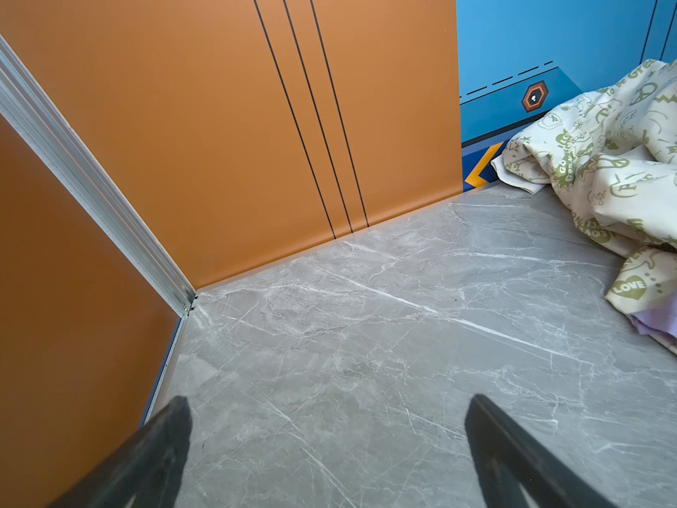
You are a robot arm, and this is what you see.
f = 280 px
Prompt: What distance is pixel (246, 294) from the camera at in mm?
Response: 517

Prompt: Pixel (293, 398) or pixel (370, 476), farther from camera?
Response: pixel (293, 398)

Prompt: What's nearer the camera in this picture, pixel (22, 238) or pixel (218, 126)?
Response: pixel (22, 238)

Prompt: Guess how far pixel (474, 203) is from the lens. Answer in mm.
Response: 515

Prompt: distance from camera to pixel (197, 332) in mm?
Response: 479

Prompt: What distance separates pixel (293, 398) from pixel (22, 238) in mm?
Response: 382

